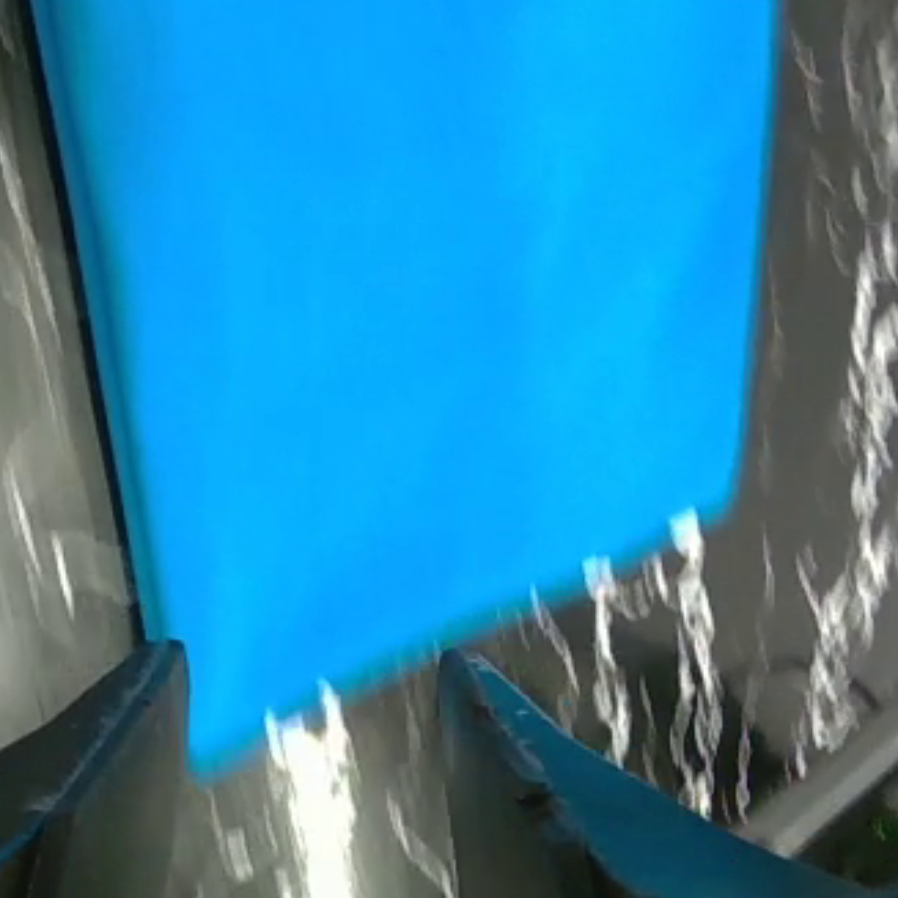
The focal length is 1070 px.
how far to the blue cloth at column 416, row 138 from the fingertips
(in inches) No need to be exact. Spell it out. -> Six inches
